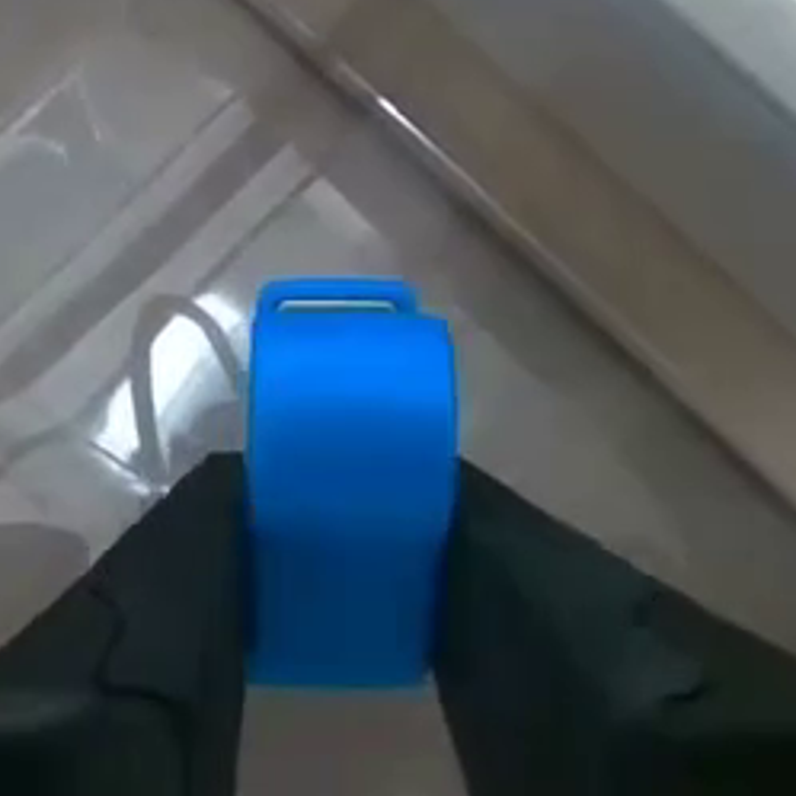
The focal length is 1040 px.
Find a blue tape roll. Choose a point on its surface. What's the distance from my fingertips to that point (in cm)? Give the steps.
Where the fingertips would meet: pixel (345, 498), depth ~ 11.0 cm
Blue tape roll: pixel (353, 359), depth ~ 9.6 cm
Ahead = object depth - fingertip depth = 9.6 - 11.0 = -1.4 cm
Right of the fingertips ~ -0.1 cm
Down from the fingertips ~ -1.5 cm
Straight-line distance = sqrt(ahead**2 + right**2 + down**2) = sqrt((-1.4)**2 + (-0.1)**2 + (-1.5)**2) = 2.1 cm
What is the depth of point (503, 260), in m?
0.141
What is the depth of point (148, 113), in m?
0.144
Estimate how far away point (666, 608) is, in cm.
7.1
